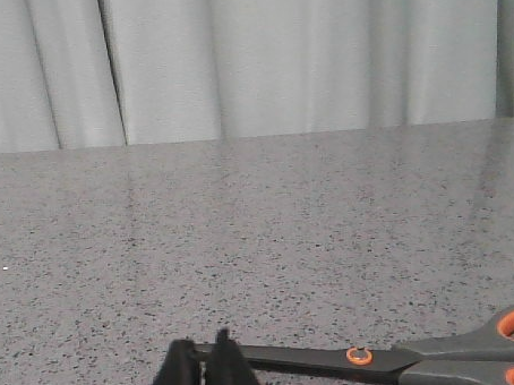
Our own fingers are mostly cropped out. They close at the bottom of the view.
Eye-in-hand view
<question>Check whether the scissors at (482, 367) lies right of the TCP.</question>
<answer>Yes.</answer>
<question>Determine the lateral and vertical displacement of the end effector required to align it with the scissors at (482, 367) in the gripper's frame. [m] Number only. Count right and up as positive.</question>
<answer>[0.11, -0.06]</answer>
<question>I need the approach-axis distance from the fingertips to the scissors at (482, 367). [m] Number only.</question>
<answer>0.09</answer>
